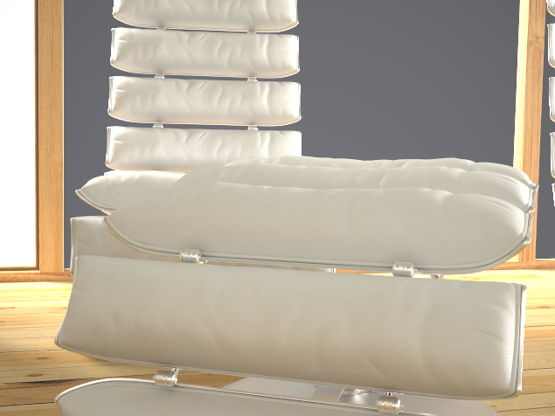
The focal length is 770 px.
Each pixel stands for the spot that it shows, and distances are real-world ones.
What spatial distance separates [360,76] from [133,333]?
7.21 feet

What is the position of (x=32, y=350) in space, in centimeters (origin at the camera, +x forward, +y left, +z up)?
(173, 54, -31)

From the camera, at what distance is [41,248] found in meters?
2.67

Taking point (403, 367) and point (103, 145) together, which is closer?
point (403, 367)

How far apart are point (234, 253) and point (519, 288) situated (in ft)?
1.21

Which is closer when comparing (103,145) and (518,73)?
(103,145)

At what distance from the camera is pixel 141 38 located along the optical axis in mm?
2322

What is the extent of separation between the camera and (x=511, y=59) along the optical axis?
3133 mm

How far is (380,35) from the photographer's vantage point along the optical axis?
2975 millimetres

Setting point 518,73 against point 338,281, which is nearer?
point 338,281

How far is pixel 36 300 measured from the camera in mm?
2327

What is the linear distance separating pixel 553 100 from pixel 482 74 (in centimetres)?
110

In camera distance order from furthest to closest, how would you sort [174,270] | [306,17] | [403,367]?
1. [306,17]
2. [174,270]
3. [403,367]

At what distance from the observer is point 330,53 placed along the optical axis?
2.93 m

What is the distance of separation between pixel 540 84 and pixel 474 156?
0.41 m

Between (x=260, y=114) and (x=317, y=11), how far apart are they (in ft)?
2.52

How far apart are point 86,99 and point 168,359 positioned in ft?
6.30

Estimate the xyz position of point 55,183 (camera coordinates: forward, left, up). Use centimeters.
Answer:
(267, 76, 8)

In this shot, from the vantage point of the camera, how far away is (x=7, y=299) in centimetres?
234

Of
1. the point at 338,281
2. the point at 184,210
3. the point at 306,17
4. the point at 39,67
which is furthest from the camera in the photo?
the point at 306,17

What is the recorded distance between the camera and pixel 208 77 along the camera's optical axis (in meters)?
2.81

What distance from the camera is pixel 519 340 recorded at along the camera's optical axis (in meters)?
0.82

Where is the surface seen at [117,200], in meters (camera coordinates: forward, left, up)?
(1.71, 0.35, 0.02)
